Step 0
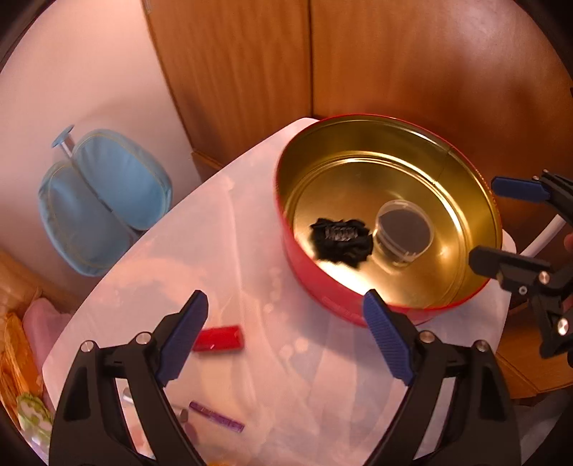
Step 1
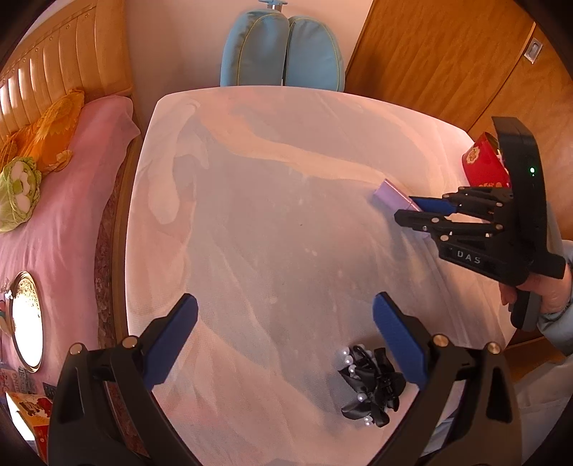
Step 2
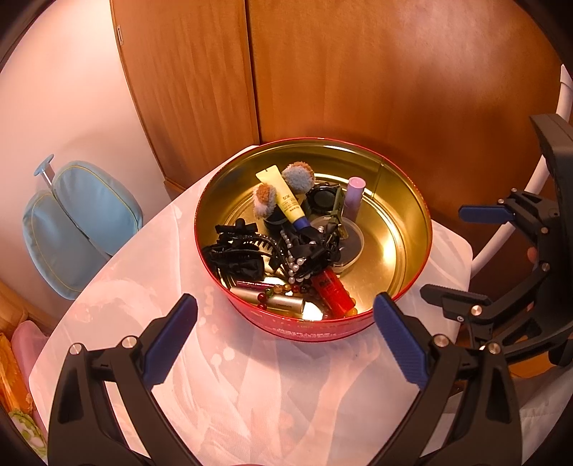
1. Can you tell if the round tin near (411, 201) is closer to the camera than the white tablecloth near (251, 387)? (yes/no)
no
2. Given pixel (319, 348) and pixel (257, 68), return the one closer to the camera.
pixel (319, 348)
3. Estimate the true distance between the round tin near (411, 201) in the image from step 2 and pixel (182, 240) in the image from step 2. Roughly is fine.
about 328 millimetres
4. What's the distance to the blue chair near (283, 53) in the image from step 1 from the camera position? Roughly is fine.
about 523 millimetres
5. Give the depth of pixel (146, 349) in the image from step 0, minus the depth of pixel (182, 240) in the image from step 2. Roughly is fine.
-245 millimetres
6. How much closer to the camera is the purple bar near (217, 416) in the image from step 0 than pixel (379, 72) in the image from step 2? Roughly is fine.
80 millimetres
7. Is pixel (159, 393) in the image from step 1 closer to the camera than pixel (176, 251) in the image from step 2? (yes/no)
yes
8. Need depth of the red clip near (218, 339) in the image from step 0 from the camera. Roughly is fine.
about 185 millimetres
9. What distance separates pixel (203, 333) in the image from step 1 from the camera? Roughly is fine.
about 133 millimetres
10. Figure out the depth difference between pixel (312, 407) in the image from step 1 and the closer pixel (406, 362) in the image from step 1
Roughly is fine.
about 51 millimetres
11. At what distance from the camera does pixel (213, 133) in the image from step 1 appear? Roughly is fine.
about 218 millimetres
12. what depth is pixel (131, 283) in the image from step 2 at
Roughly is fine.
about 265 millimetres
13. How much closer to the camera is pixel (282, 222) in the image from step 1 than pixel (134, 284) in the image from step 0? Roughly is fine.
60 millimetres
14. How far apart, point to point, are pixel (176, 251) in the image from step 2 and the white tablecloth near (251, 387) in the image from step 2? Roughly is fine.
about 213 millimetres
